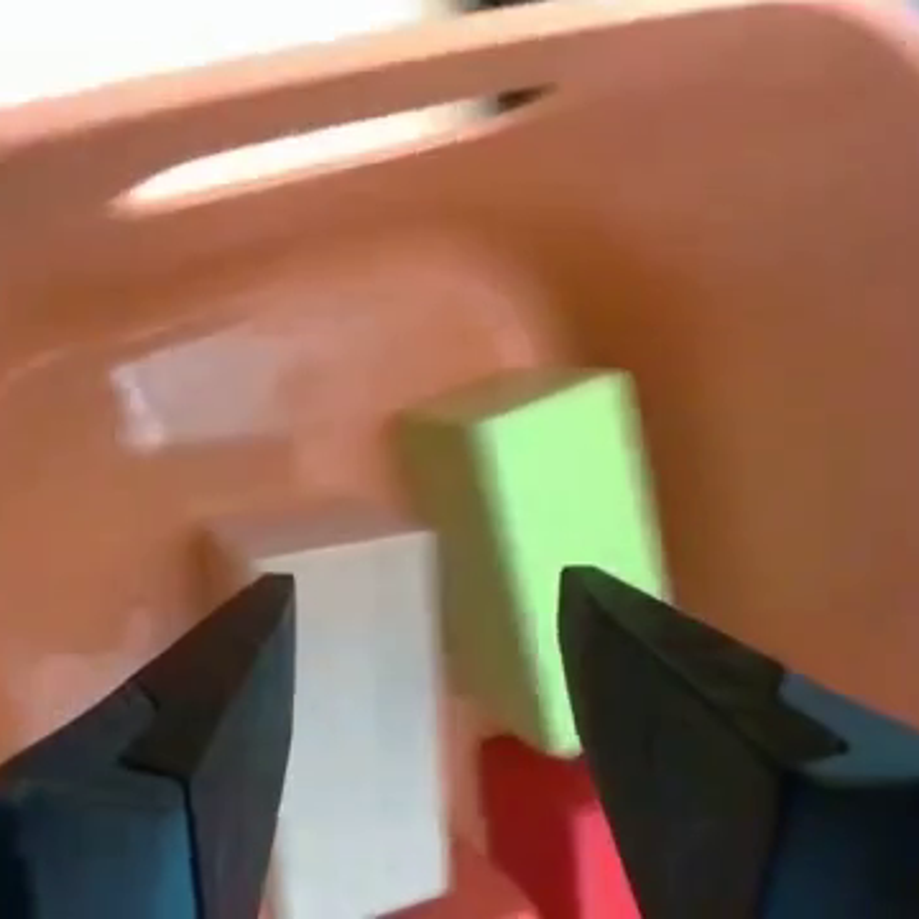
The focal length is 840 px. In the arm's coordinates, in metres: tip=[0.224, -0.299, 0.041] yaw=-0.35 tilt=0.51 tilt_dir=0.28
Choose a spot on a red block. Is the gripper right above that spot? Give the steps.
Red block: at (552, 843)
Going straight down, the gripper lands at: (364, 581)
Offset right in the picture ≈ 0.039 m
Offset up in the picture ≈ -0.052 m
Picture right, in the arm's axes = (cos(yaw), sin(yaw)) = (cos(-0.35), sin(-0.35)) = (0.939, -0.343)
Picture up, in the arm's axes = (-sin(yaw), cos(yaw)) = (0.343, 0.939)
Move = offset right * picture right + offset up * picture up = 0.039 * (0.939, -0.343) + (-0.052) * (0.343, 0.939) = (0.019, -0.062) m
Goal = tip + move = (0.224, -0.299) + (0.019, -0.062) = (0.243, -0.361) m
Distance to move = sqrt(0.019^2 + (-0.062)^2) = 0.065 m
Lined up (within 0.02 m)? 0.065 >= 0.02, so no
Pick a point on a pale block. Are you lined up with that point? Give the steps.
Pale block: at (348, 690)
Going straight down, the gripper lands at: (364, 581)
Offset right in the picture ≈ -0.002 m
Offset up in the picture ≈ -0.017 m
Picture right, in the arm's axes = (cos(yaw), sin(yaw)) = (cos(-0.35), sin(-0.35)) = (0.939, -0.343)
Picture up, in the arm's axes = (-sin(yaw), cos(yaw)) = (0.343, 0.939)
Move = offset right * picture right + offset up * picture up = -0.002 * (0.939, -0.343) + (-0.017) * (0.343, 0.939) = (-0.008, -0.015) m
Goal = tip + move = (0.224, -0.299) + (-0.008, -0.015) = (0.216, -0.314) m
Distance to move = sqrt((-0.008)^2 + (-0.015)^2) = 0.017 m
Lined up (within 0.02 m)? 0.017 < 0.02, so yes
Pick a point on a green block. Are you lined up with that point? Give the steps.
Green block: at (539, 552)
Going straight down, the gripper lands at: (364, 581)
Offset right in the picture ≈ 0.029 m
Offset up in the picture ≈ 0.003 m
Picture right, in the arm's axes = (cos(yaw), sin(yaw)) = (cos(-0.35), sin(-0.35)) = (0.939, -0.343)
Picture up, in the arm's axes = (-sin(yaw), cos(yaw)) = (0.343, 0.939)
Move = offset right * picture right + offset up * picture up = 0.029 * (0.939, -0.343) + 0.003 * (0.343, 0.939) = (0.028, -0.007) m
Goal = tip + move = (0.224, -0.299) + (0.028, -0.007) = (0.252, -0.306) m
Distance to move = sqrt(0.028^2 + (-0.007)^2) = 0.029 m
Lined up (within 0.02 m)? 0.029 >= 0.02, so no
